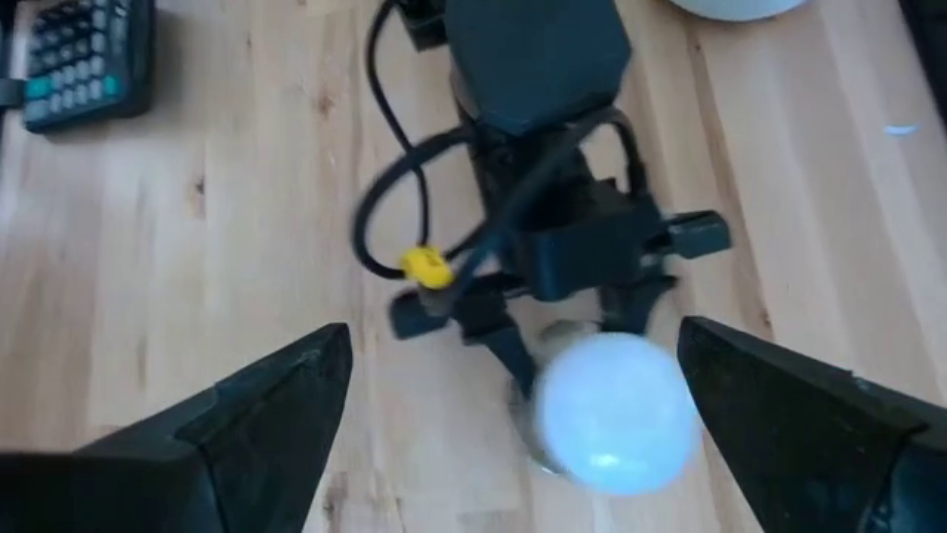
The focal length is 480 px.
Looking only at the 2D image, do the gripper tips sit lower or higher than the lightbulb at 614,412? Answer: higher
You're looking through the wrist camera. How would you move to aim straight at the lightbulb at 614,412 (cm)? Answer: 4.1 cm right, then 5.3 cm down
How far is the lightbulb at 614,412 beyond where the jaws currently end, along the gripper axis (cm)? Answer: 4.6 cm
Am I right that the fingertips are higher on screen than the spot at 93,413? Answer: yes
